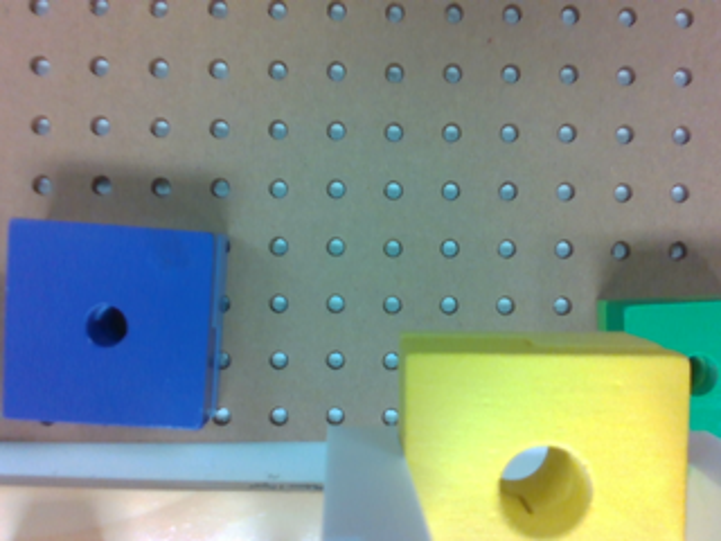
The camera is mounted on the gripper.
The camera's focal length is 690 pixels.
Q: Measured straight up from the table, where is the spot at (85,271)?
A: It's 3.0 centimeters up.
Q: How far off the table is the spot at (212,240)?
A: Its height is 2.8 centimeters.
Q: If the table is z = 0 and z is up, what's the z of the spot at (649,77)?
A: It's 0.0 centimeters up.
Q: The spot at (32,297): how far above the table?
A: Its height is 3.0 centimeters.
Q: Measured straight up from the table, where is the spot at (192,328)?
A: Its height is 2.9 centimeters.
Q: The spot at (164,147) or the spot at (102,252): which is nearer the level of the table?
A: The spot at (164,147) is lower.
